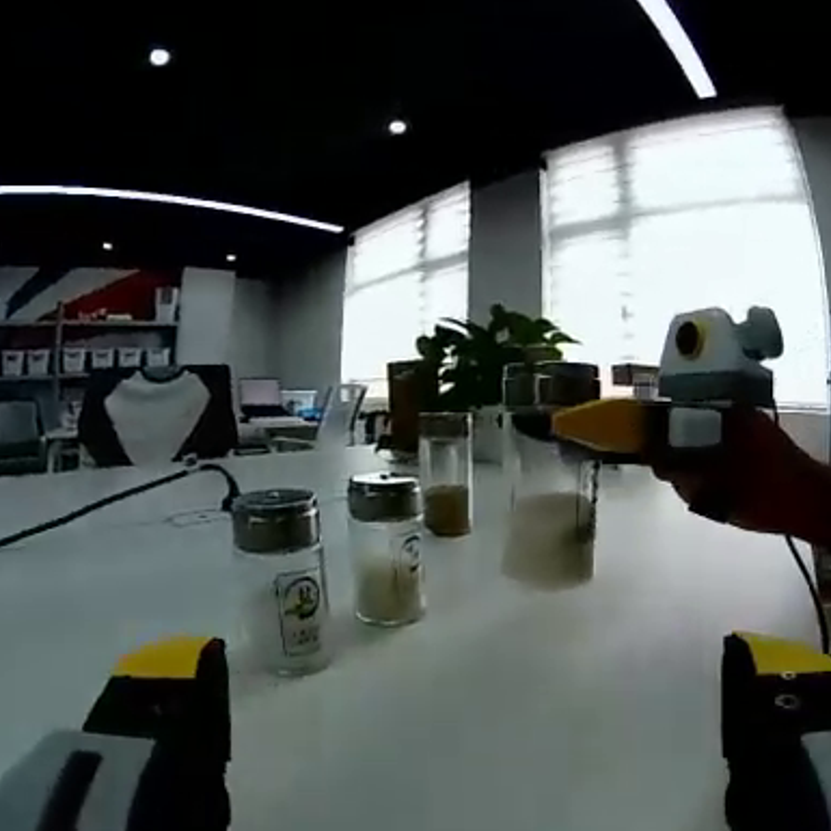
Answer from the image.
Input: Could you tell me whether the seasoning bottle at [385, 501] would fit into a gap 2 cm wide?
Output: No
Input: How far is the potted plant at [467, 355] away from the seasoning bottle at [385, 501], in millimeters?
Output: Approx. 825 mm
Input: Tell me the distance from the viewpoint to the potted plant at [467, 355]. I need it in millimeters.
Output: Approx. 1039 mm
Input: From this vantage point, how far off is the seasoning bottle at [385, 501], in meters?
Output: Approx. 0.249 m
